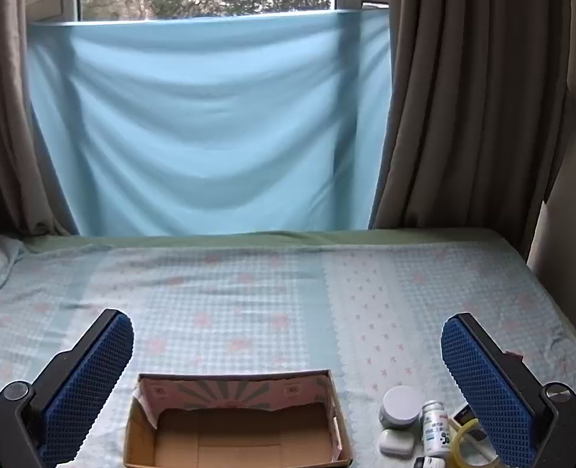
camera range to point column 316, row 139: 1.141 metres
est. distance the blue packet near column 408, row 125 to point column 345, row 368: can't see any blue packet
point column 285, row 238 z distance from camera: 1.017 metres
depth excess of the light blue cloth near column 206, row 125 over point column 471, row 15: 0.338 metres
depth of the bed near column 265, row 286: 0.864 metres
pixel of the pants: not visible
